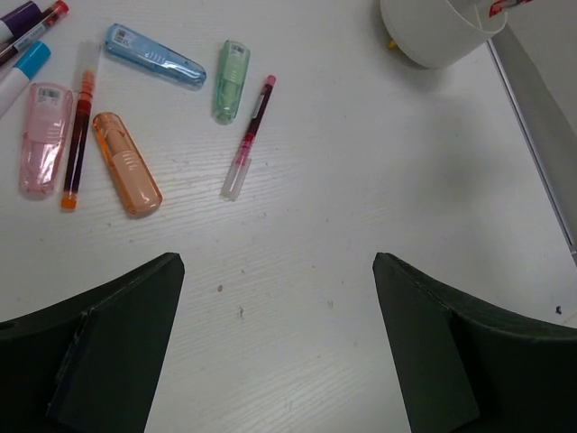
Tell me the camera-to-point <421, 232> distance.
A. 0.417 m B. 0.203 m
A
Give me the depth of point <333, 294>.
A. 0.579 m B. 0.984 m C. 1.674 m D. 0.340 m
D
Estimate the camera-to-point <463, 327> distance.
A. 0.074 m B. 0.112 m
A
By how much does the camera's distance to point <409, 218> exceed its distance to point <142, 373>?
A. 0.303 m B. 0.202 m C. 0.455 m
A
